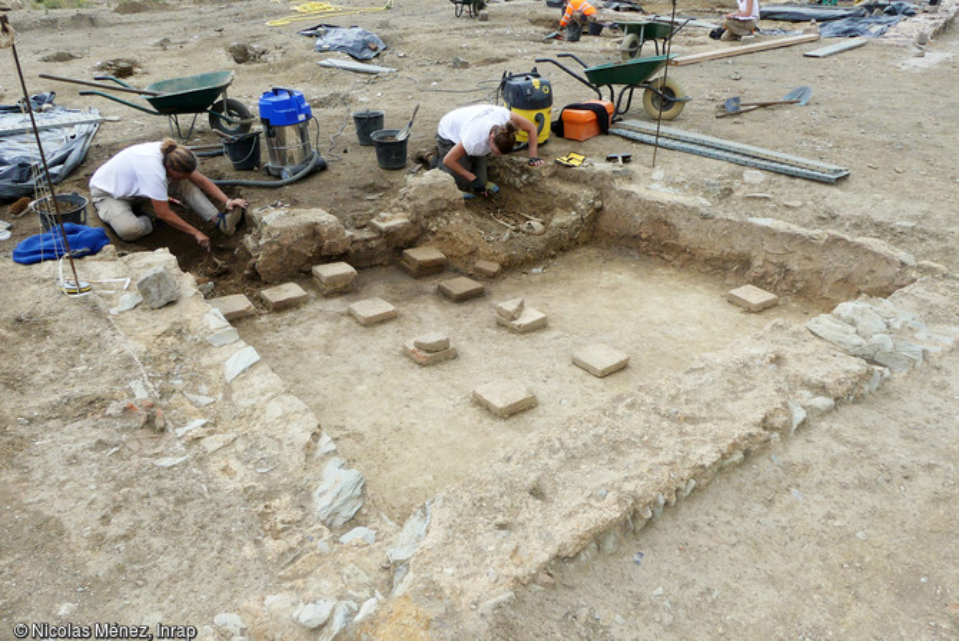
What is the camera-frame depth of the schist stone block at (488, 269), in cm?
570.3
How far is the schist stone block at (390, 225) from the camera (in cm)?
573.8
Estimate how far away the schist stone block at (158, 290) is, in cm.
390.4
